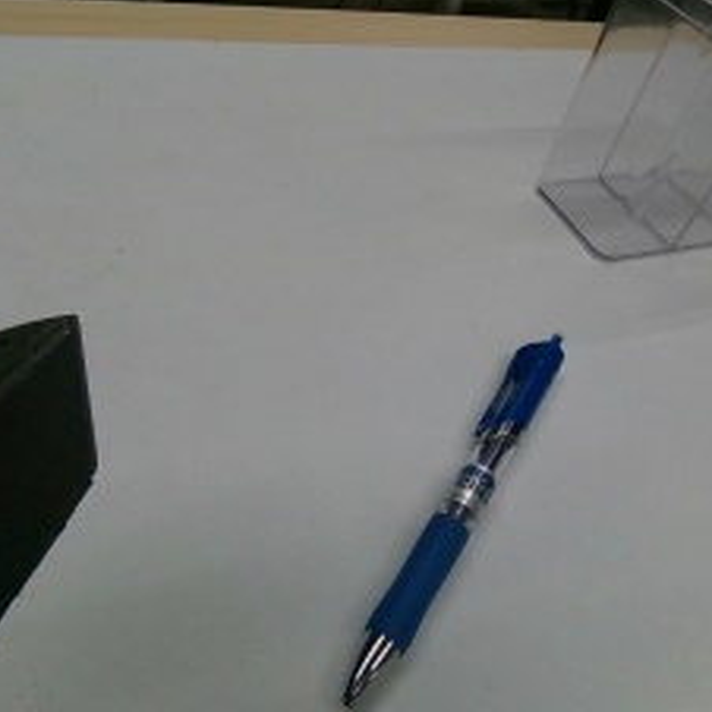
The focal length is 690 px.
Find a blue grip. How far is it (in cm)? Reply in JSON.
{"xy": [398, 612], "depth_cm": 16.8}
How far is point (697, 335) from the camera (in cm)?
28.3
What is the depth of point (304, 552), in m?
0.183
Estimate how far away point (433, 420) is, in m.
0.224
